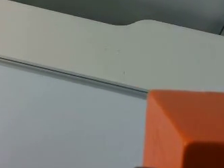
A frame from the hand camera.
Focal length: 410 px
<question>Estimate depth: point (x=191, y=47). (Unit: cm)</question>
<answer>66</answer>
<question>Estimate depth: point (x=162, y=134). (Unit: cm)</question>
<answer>11</answer>
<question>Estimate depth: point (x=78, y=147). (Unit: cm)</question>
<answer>53</answer>
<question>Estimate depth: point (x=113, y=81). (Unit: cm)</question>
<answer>60</answer>
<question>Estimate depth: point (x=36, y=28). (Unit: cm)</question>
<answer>63</answer>
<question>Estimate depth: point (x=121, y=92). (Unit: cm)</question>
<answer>59</answer>
